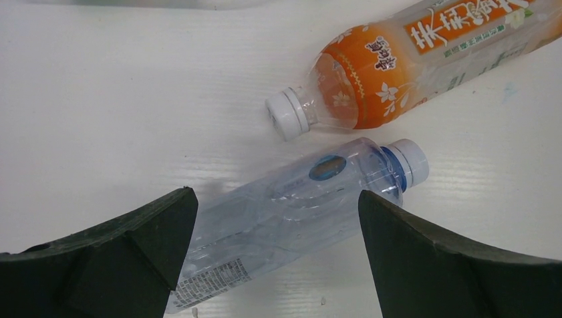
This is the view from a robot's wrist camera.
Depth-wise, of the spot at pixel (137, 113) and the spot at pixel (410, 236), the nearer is the spot at pixel (410, 236).
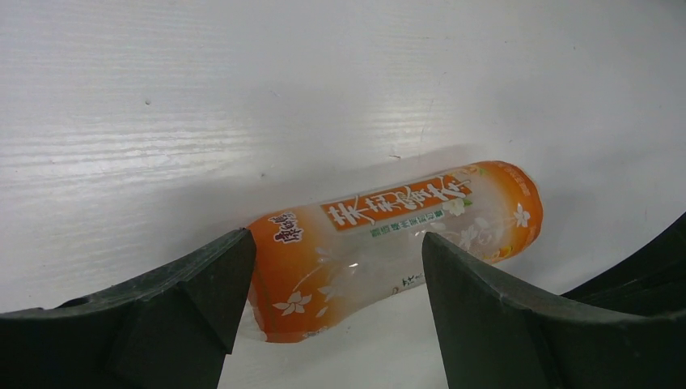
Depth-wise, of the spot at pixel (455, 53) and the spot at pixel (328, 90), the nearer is the spot at pixel (328, 90).
